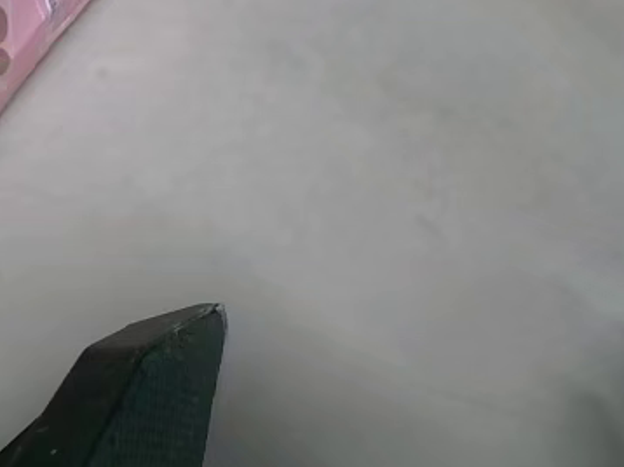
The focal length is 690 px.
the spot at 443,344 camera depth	112 millimetres
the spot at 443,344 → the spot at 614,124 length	68 millimetres
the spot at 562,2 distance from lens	169 millimetres
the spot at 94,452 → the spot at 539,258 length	86 millimetres
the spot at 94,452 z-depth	64 millimetres
